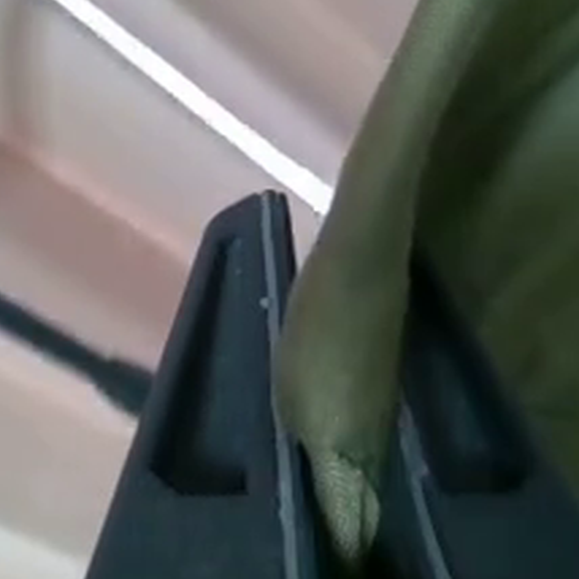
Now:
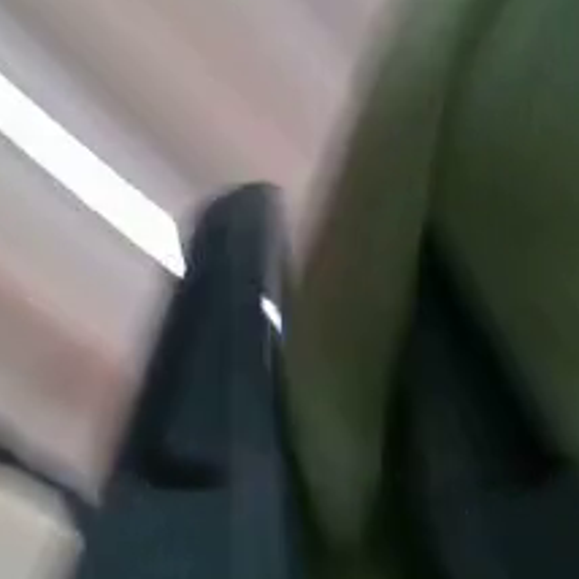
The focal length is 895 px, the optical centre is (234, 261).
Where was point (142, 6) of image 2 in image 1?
out of view
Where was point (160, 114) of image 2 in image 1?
[336, 95]
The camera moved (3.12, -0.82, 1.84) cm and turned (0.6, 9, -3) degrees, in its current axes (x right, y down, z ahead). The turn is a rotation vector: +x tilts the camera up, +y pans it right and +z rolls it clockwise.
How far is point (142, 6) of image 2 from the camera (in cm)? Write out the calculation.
Match in image 1: out of view, so can't triangulate
Depth ≈ 62.9 cm
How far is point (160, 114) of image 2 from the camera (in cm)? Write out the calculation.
Match in image 1: (336, 95)
Lens distortion: small
Corrected for the turn = (336, 95) rotated by (-0.6, -9, 3) degrees = (203, 108)
Disparity in x = 203 - 160 = 43 px
Pixels from centre = 203 - 234 = -31 px
Depth = (focal length * move right - pixels from centre * move ahead) / disparity = (895 * 3.12 - (-31) * 1.84) / 43 = (2792.4 - (-57.04)) / 43 = 2849.44 / 43 = 66.3 cm
